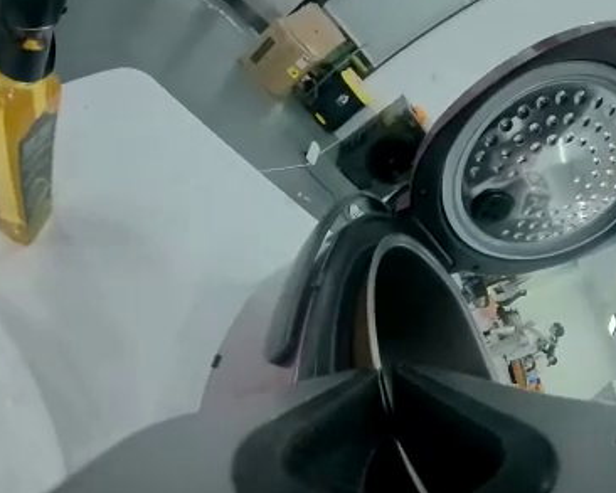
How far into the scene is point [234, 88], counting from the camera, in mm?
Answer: About 1746 mm.
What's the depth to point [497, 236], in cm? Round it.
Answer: About 23 cm.
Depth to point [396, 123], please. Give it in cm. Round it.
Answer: About 186 cm.
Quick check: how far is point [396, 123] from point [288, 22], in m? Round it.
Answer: About 1.22 m.
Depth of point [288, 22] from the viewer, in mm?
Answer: About 1670 mm.
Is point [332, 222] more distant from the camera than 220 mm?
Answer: No.
